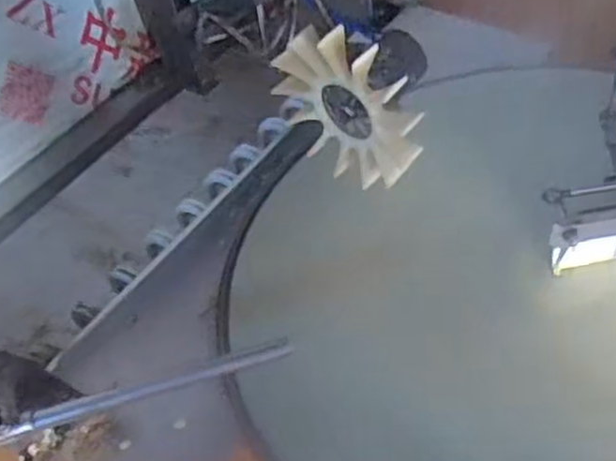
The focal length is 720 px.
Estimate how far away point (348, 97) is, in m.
0.696
